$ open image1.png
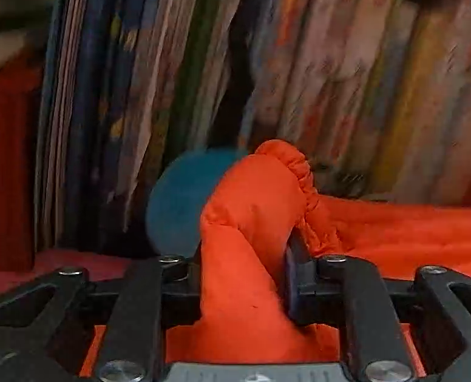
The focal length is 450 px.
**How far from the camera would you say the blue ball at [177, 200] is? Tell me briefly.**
Approximately 26.4 cm.

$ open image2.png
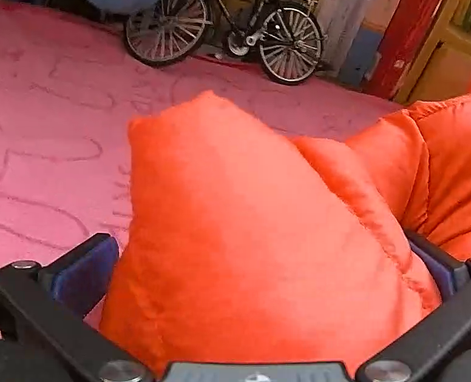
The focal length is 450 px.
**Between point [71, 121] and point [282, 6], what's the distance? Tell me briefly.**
20.0 cm

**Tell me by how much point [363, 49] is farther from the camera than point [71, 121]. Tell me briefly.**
I'd say 15.6 cm.

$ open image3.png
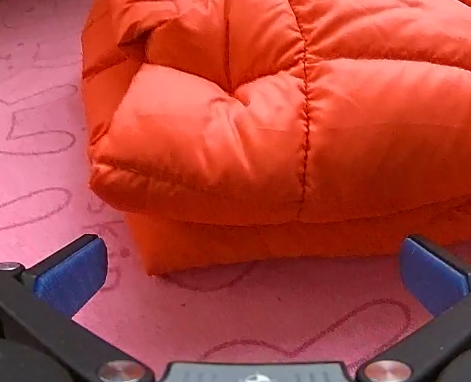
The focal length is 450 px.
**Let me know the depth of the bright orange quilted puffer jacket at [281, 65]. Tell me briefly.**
Approximately 16.3 cm.

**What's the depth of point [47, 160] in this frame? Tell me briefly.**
Looks like 24.0 cm.

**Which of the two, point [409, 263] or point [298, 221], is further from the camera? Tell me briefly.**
My answer is point [298, 221].

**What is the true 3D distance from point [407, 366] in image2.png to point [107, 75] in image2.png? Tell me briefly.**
approx 25.0 cm

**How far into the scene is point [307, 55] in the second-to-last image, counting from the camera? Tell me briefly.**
The depth is 35.4 cm.

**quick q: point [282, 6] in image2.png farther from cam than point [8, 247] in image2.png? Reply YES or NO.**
YES

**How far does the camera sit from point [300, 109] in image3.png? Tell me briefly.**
Approximately 14.9 cm.

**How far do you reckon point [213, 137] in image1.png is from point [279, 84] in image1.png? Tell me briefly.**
Somewhere around 5.8 cm.

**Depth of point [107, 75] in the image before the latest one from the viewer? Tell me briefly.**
Maybe 26.7 cm.

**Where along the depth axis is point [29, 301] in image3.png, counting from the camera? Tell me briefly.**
That's 8.2 cm.

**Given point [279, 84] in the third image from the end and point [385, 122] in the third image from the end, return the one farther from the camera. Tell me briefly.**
I'd go with point [385, 122] in the third image from the end.

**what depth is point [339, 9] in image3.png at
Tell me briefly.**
About 16.3 cm from the camera.

